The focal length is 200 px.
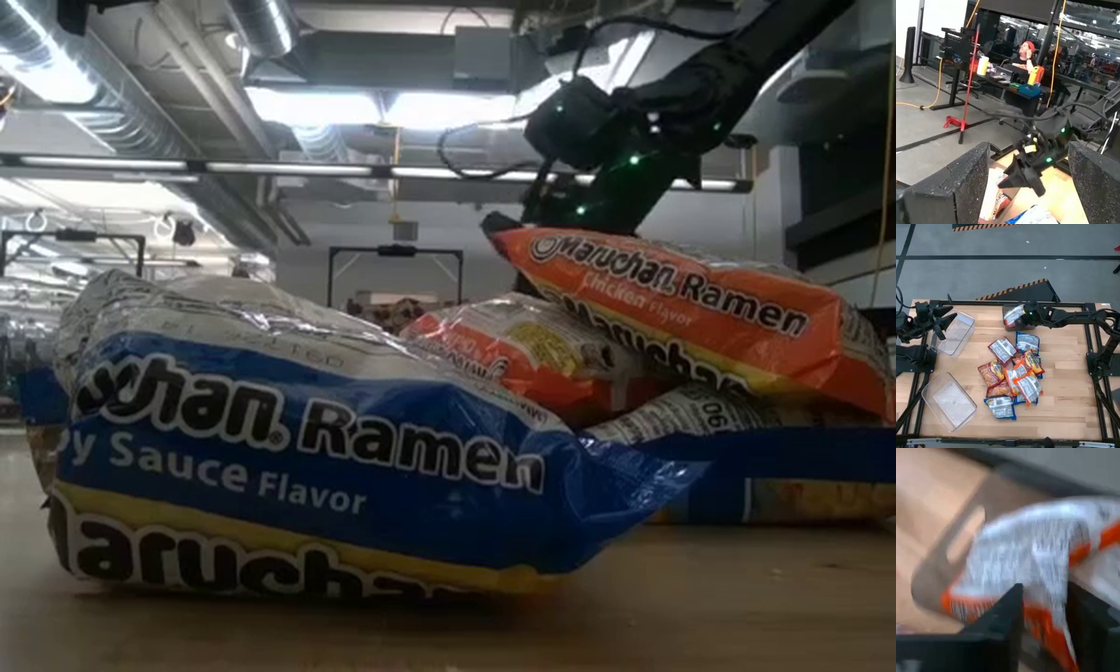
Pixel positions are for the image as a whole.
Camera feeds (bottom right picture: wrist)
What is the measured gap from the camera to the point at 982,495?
28.3 centimetres

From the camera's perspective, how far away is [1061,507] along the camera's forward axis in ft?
0.380

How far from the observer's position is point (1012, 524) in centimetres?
12.7

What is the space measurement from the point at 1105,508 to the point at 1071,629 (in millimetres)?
68

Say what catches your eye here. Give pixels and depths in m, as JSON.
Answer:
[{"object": "orange-and-white packet", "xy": [1036, 557], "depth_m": 0.106}]

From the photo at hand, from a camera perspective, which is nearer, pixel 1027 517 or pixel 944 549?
pixel 1027 517

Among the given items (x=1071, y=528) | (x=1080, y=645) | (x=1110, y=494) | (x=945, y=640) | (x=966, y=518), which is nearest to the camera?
(x=945, y=640)

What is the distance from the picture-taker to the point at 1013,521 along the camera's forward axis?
12.8 centimetres

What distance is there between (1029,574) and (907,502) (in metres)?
0.280

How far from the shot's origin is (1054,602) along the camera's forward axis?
0.094 metres

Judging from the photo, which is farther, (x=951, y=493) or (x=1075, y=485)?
(x=951, y=493)

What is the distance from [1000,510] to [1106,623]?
0.733 ft

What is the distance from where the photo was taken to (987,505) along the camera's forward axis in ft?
0.899

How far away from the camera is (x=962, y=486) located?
300 mm

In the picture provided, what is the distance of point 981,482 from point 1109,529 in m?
0.231

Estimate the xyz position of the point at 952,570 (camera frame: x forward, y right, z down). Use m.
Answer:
(0.246, -0.066, 0.013)

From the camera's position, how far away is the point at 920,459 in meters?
0.353

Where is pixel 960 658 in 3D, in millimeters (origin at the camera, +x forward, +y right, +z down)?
(38, -9, 18)
